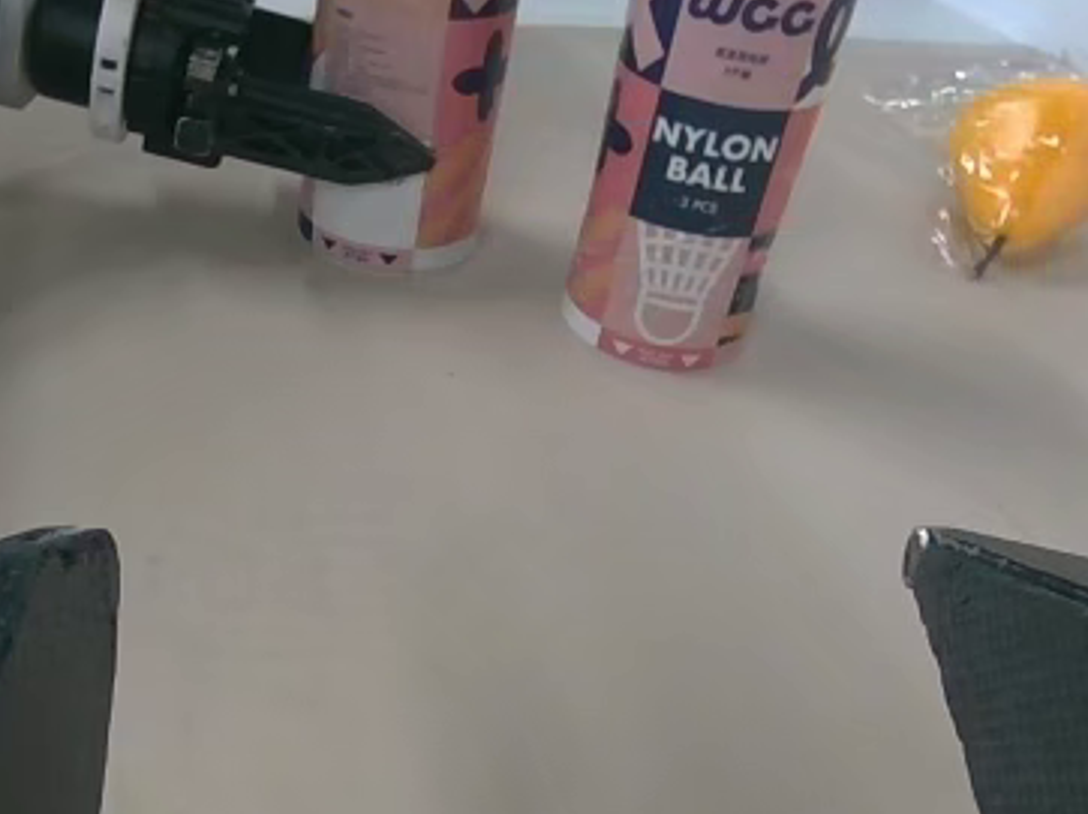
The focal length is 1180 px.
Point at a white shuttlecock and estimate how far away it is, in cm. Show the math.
Location: (680, 268)
Edges: (673, 343), (693, 234)
Size in the image = sqrt((693 - 673)^2 + (343 - 234)^2) = 111 px
Actual size ≈ 3.7 cm
Distance from the camera = focal length * actual size / size in the image = 1180 * 3.7 / 111 = 39.3 cm
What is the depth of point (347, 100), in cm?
38.6
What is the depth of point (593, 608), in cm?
29.6
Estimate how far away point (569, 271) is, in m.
0.413
